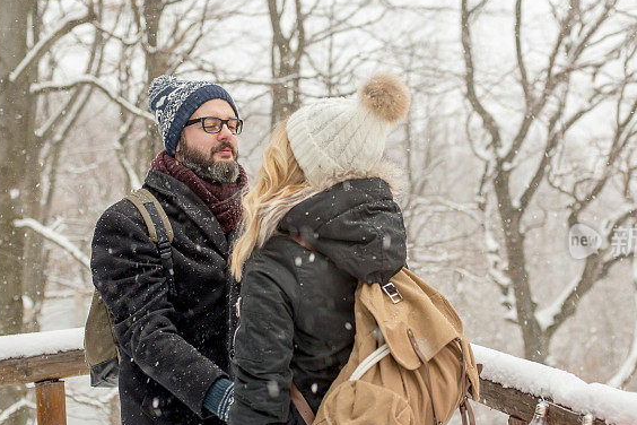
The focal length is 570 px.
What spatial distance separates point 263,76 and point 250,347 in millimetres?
8739

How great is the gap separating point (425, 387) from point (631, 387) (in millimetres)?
15944

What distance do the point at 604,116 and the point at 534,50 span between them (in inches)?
59.4

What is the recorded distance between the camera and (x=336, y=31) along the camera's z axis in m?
9.68

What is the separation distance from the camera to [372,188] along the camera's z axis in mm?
1355

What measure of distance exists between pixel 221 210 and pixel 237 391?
2.76ft

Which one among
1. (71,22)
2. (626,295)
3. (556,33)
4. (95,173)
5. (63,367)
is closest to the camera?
(63,367)

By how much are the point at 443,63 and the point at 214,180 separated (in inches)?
323

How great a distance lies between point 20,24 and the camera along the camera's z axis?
693cm

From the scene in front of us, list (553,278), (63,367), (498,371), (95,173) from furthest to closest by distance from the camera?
1. (553,278)
2. (95,173)
3. (63,367)
4. (498,371)

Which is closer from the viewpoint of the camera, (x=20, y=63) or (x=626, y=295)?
(x=20, y=63)

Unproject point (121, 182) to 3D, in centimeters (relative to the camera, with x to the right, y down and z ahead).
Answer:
(-352, -53, 1056)

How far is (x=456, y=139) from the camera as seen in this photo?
11.9 meters

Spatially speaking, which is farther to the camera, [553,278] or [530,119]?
[553,278]

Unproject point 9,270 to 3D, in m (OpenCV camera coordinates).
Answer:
(-3.49, 0.67, 6.72)

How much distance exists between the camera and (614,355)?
15.1 metres

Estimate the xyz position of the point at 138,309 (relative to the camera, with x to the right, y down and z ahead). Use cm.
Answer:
(-52, 28, 168)

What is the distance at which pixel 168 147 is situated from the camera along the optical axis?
2090mm

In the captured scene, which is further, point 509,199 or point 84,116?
point 84,116

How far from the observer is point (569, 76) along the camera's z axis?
8427 mm

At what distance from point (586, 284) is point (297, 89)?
214 inches

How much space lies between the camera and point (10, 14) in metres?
6.86

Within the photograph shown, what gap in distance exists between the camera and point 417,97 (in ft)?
32.7
